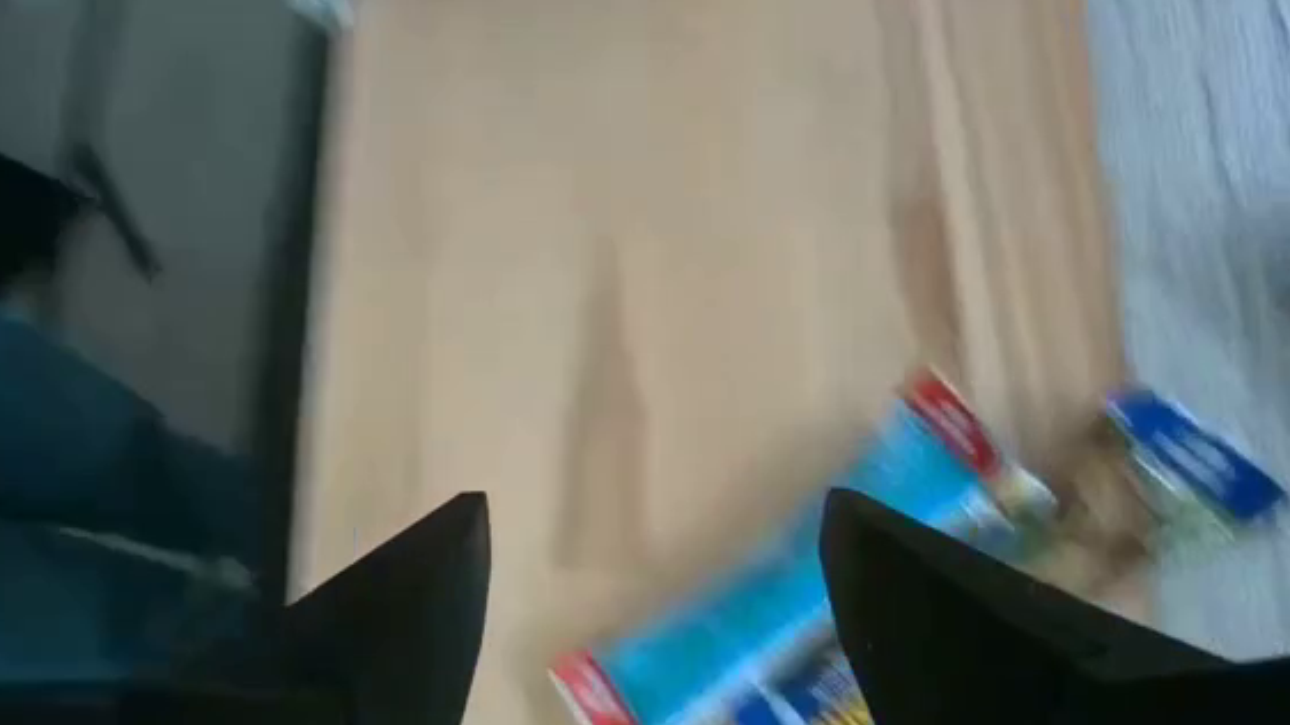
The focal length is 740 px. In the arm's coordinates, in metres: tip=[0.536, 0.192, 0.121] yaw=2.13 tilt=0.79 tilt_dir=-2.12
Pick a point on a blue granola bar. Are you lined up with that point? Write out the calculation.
Blue granola bar: pixel (770, 632)
Where the gripper would land, going straight down: (787, 574)
Error right in the image ≈ -0.005 m
Error up in the image ≈ -0.016 m
Image right, in the arm's axes = (cos(yaw), sin(yaw)) = (cos(2.13), sin(2.13)) = (-0.531, 0.848)
Image up, in the arm's axes = (-sin(yaw), cos(yaw)) = (-0.848, -0.531)
Move = error right × image right + error up × image up = -0.005 × (-0.531, 0.848) + (-0.016) × (-0.848, -0.531) = (0.016, 0.004) m
Goal = tip + move = (0.536, 0.192) + (0.016, 0.004) = (0.552, 0.196) m
Length of the move = √(0.016² + 0.004²) = 0.016 m
Lined up (within 0.02 m)? 0.016 < 0.02, so yes
